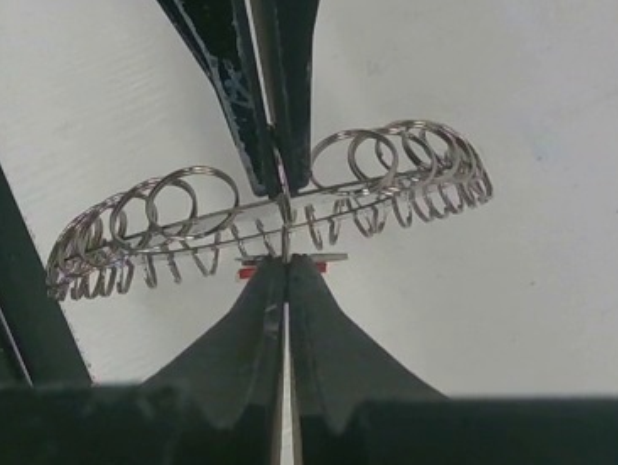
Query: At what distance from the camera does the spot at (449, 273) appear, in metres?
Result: approximately 0.399 m
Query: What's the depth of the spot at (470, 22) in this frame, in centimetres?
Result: approximately 41.2 cm
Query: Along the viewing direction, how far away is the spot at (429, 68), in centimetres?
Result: approximately 40.7 cm
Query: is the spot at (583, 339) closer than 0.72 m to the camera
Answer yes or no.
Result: yes
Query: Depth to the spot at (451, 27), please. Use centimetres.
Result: approximately 41.0 cm
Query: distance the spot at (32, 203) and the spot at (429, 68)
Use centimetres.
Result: approximately 25.2 cm
